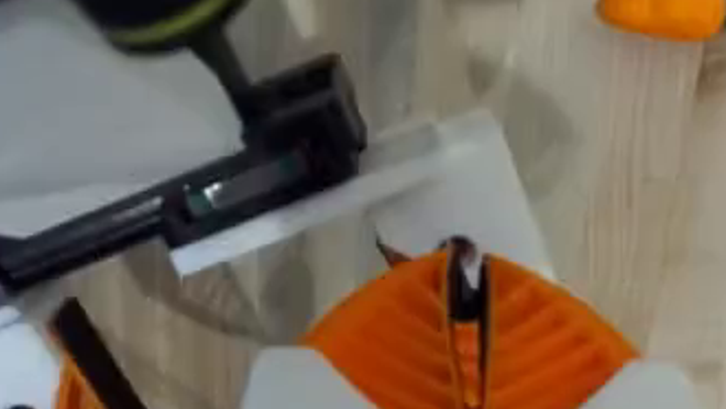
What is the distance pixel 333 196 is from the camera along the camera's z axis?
7.56 inches

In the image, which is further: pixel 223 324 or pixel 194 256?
pixel 223 324

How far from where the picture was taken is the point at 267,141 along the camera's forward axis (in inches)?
7.39

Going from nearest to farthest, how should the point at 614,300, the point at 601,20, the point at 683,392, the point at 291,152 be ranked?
the point at 683,392, the point at 291,152, the point at 601,20, the point at 614,300

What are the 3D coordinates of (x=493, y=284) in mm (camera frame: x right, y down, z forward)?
(29, 18, 178)

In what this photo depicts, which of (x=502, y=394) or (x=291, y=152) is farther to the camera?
(x=291, y=152)

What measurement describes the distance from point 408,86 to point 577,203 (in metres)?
0.10

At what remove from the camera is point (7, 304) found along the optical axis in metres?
0.22

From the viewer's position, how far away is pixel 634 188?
39.3 cm

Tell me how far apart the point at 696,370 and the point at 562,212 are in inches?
4.91

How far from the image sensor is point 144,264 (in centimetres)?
40.9

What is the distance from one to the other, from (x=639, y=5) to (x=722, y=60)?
0.06 metres

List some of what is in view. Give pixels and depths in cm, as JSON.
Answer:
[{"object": "holder", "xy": [401, 207], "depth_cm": 20.5}]

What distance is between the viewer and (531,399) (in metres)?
0.15

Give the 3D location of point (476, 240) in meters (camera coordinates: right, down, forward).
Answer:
(0.030, 0.010, 0.210)

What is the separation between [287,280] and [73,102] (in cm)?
28.0

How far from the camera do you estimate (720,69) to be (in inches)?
14.73

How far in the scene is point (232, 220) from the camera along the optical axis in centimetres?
19.3
